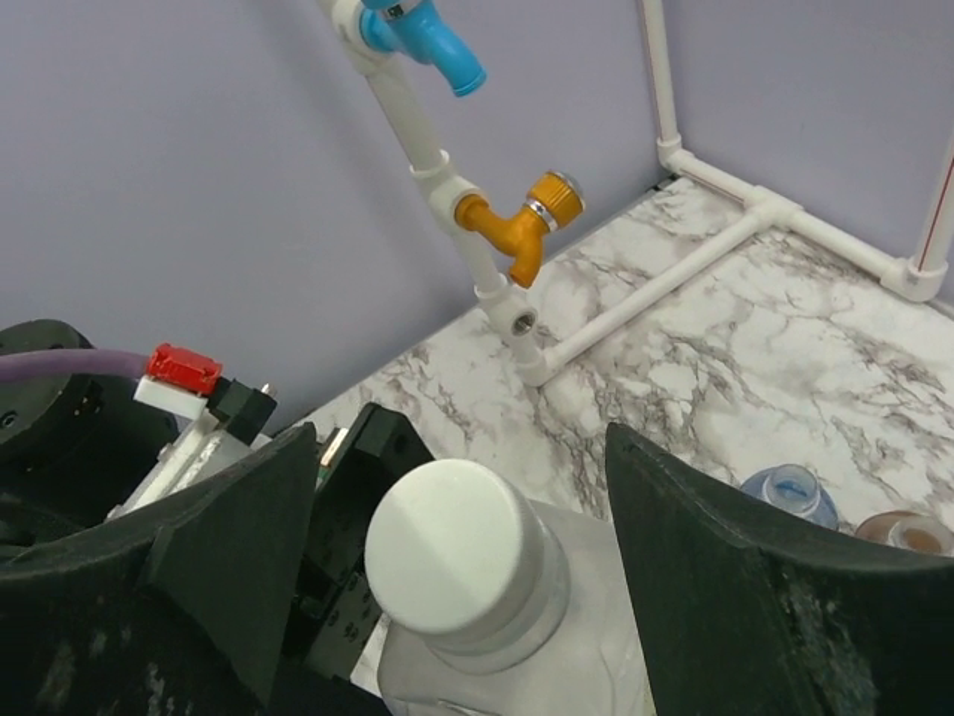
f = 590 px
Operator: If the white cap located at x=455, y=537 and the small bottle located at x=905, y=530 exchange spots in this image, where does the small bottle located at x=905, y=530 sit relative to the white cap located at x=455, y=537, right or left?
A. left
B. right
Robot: A.
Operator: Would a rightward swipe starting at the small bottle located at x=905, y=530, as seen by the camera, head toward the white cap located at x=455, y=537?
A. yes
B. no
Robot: B.
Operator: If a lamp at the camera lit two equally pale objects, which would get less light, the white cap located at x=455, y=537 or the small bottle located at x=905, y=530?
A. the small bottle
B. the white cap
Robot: A.
